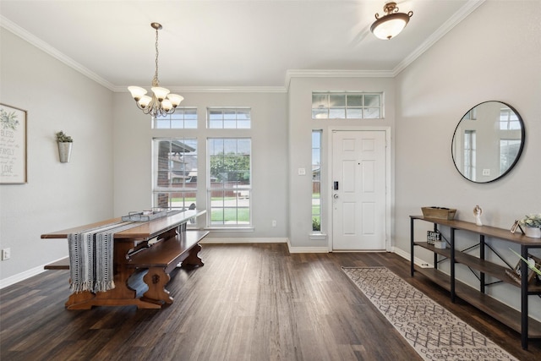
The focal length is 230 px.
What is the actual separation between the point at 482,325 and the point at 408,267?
124cm

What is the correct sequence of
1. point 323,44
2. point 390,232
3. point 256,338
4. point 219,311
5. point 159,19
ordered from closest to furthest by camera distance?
point 256,338, point 219,311, point 159,19, point 323,44, point 390,232

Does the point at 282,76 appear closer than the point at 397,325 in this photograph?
No

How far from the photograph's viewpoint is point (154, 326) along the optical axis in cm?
184

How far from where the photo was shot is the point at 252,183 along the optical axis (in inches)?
171

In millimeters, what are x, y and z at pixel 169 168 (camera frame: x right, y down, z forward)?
(-1954, -229, 4371)

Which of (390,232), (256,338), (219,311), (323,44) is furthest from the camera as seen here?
(390,232)

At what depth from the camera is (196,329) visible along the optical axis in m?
1.81

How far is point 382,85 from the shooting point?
12.4 ft

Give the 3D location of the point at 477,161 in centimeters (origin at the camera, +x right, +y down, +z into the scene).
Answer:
(205, -18, 224)

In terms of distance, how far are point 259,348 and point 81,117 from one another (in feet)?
13.8

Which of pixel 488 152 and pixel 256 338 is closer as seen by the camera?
pixel 256 338

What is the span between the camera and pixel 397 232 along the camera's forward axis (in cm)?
362

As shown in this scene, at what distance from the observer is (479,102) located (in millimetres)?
2244

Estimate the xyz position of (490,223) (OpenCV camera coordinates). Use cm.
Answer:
(207, 40, 212)

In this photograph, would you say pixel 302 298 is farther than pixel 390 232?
No

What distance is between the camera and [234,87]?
4254 millimetres

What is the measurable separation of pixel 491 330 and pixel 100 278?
3.20 metres

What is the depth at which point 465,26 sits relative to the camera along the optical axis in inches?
94.1

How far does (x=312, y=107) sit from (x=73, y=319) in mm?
3875

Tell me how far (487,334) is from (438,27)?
3121mm

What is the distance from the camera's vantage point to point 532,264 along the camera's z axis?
151 cm

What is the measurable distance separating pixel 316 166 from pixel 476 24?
7.97 feet
